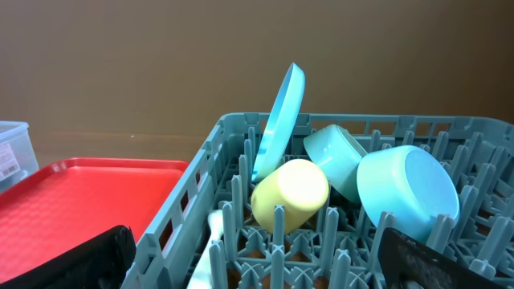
teleop check: sideways distance from claw to the light-blue plate seen at <281, 121>?
1) 33 mm to the right
2) 33 mm to the left
Answer: 1
Tell me the along-axis distance from the gripper's tips to the light-blue plate seen at <281, 121>.
1) 114 mm
2) 241 mm
Answer: 2
